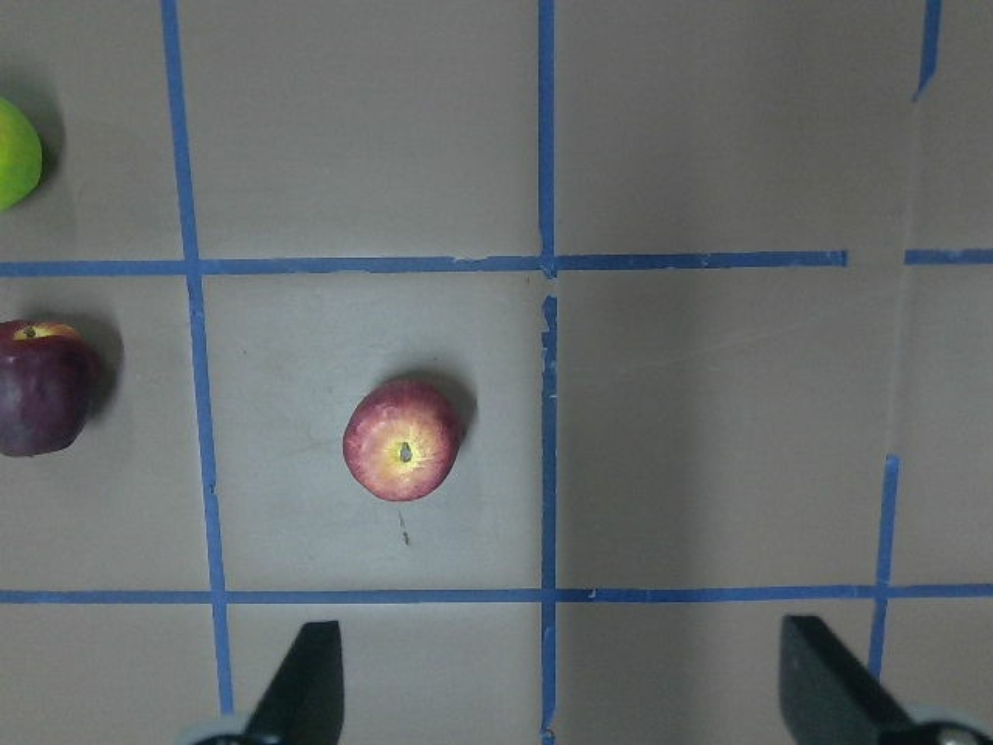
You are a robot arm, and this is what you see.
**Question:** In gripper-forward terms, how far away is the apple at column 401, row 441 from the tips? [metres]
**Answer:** 0.278 metres

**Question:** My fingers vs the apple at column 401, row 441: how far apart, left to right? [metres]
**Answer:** left by 0.075 metres

